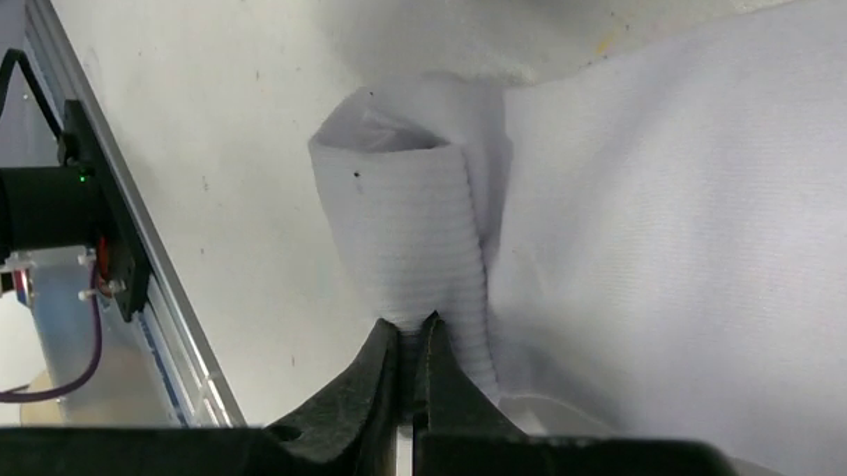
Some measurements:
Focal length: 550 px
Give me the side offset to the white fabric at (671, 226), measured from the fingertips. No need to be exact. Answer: Something like 5 centimeters right.
